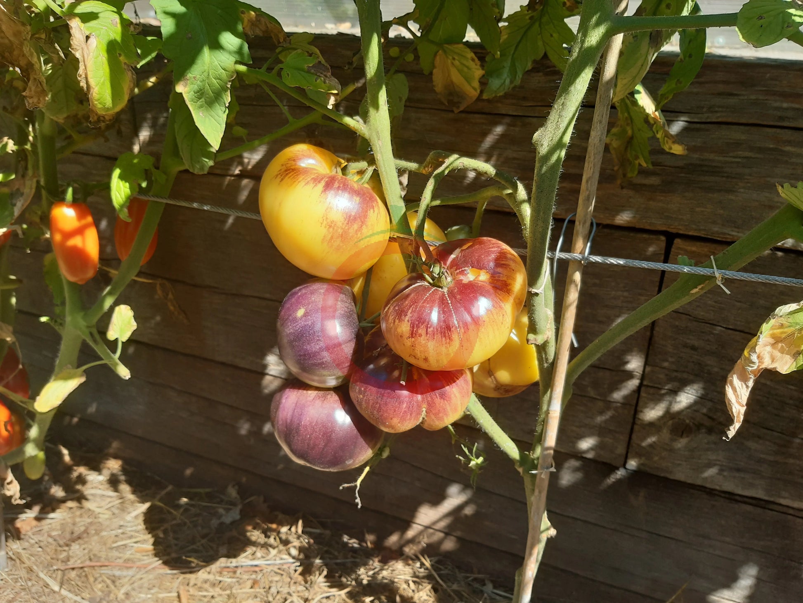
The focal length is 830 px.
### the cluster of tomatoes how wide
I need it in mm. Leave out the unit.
154

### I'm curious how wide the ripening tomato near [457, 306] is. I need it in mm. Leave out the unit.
78

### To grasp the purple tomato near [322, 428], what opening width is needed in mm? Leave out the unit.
66

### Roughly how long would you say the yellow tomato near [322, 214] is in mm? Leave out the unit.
78

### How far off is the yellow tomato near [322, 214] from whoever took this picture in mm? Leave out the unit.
440

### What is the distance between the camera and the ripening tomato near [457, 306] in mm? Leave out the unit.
415

